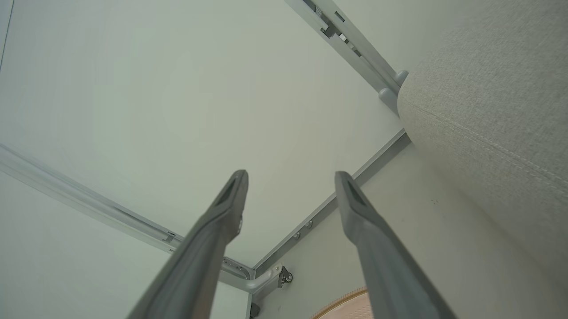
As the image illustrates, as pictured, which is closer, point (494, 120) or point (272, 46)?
point (494, 120)

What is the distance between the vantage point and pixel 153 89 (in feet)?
2.132

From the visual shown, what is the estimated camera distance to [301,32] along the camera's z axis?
594 mm

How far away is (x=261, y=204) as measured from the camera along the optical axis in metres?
0.846

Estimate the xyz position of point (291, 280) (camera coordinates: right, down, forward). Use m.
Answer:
(0.030, 0.478, 0.847)

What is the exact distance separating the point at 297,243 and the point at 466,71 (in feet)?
2.831

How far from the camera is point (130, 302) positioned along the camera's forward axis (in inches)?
24.41

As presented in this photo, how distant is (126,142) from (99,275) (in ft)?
1.363

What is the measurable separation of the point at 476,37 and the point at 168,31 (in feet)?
2.219

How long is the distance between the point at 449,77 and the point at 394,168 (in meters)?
0.500

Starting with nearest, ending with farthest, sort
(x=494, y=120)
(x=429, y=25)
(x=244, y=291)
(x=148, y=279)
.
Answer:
(x=494, y=120)
(x=429, y=25)
(x=148, y=279)
(x=244, y=291)

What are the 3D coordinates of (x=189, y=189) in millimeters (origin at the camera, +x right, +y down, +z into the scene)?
(-355, 115, 813)

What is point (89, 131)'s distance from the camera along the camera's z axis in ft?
2.281

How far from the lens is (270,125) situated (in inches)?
27.95

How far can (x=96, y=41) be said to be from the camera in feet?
1.903

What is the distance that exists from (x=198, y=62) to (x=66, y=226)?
25.83 inches

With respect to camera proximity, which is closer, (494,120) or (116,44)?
(494,120)

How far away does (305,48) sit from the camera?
0.612 meters

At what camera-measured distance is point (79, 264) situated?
0.608 m

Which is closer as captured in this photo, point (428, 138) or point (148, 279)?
point (428, 138)

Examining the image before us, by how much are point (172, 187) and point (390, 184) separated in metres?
0.774

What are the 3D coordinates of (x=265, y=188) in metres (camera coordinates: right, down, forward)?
(-0.070, 0.110, 0.815)

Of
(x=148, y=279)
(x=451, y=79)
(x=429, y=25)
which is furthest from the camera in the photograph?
(x=148, y=279)
